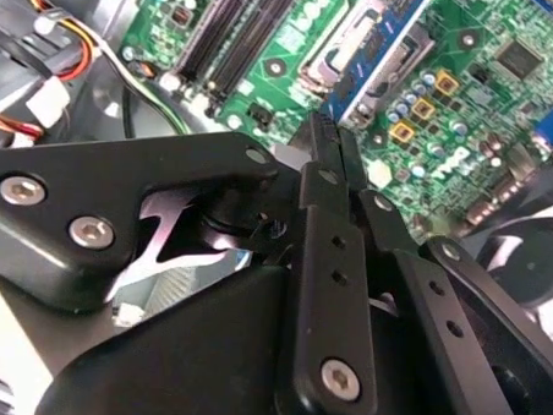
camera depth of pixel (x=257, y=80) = 0.28 m
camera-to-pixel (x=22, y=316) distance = 0.07 m
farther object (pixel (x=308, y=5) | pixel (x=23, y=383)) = Pixel (x=308, y=5)
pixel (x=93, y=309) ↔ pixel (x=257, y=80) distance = 0.22 m
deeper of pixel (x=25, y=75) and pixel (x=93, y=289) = Pixel (x=25, y=75)
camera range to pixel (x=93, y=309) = 0.08 m
